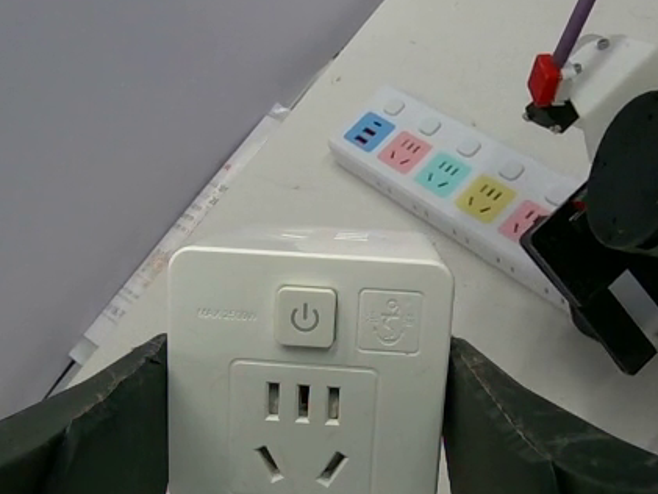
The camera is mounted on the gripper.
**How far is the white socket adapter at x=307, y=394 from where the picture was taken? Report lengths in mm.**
about 127 millimeters

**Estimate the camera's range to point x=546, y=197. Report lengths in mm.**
about 443 millimeters

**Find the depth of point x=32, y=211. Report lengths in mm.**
about 482 millimeters

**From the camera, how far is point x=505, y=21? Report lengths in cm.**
about 59.4 centimeters

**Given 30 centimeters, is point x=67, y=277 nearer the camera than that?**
no

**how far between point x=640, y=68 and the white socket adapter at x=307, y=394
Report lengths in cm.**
about 24.8 centimeters

